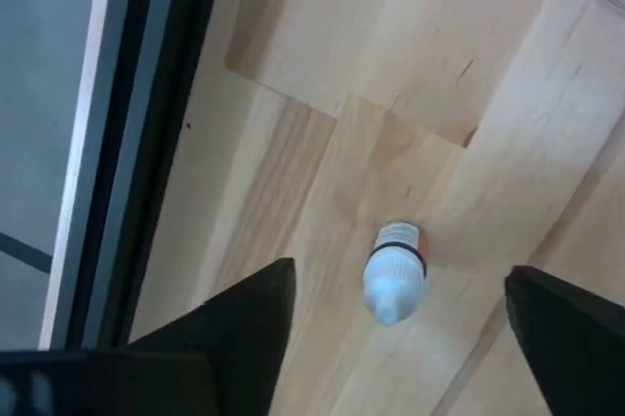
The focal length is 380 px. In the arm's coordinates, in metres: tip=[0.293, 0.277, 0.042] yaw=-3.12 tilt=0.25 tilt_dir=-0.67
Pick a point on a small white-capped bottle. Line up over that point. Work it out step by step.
Small white-capped bottle: pixel (395, 269)
Where the gripper would land: (404, 277)
Offset right in the image ≈ -0.003 m
Offset up in the image ≈ 0.004 m
Image right, in the arm's axes = (cos(yaw), sin(yaw)) = (cos(-3.12), sin(-3.12)) = (-1.000, -0.022)
Image up, in the arm's axes = (-sin(yaw), cos(yaw)) = (0.022, -1.000)
Move = offset right × image right + offset up × image up = -0.003 × (-1.000, -0.022) + 0.004 × (0.022, -1.000) = (0.003, -0.004) m
Goal = tip + move = (0.293, 0.277) + (0.003, -0.004) = (0.296, 0.273) m
Distance to move = √(0.003² + (-0.004)²) = 0.005 m
Lined up before moving (within 0.02 m)? 0.005 < 0.02, so yes
